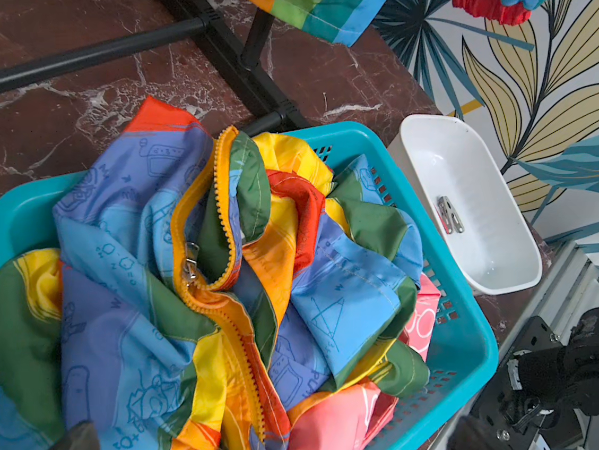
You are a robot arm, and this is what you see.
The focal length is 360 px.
### Report the depth value at pixel 50,42. Roughly is fine.
~0.39m.

### the depth at pixel 261,393? Roughly is fine.
~0.22m.

### Does pixel 436,166 appear closer to the camera than pixel 341,383 in this picture? Answer yes or no.
No.

